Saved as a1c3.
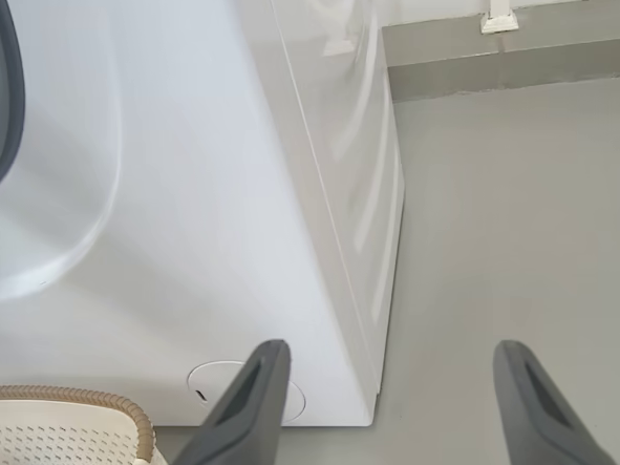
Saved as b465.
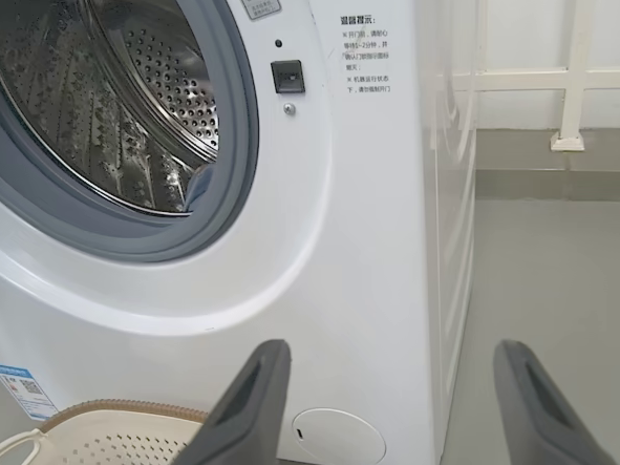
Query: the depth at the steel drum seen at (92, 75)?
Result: The steel drum seen at (92, 75) sits about 0.750 m away.
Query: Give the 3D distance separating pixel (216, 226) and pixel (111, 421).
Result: Roughly 0.287 m.
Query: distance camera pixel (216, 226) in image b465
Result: Estimated at 0.452 m.
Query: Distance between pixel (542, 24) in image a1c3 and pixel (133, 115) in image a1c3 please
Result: Roughly 0.925 m in a straight line.
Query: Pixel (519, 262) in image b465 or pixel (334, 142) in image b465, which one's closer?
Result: Closer: pixel (334, 142) in image b465
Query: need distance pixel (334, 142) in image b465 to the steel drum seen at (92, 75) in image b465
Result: Estimated: 0.520 m.
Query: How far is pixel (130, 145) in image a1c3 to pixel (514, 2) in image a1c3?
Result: They're about 0.991 m apart.
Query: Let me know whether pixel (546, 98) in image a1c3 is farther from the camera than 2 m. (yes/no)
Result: no
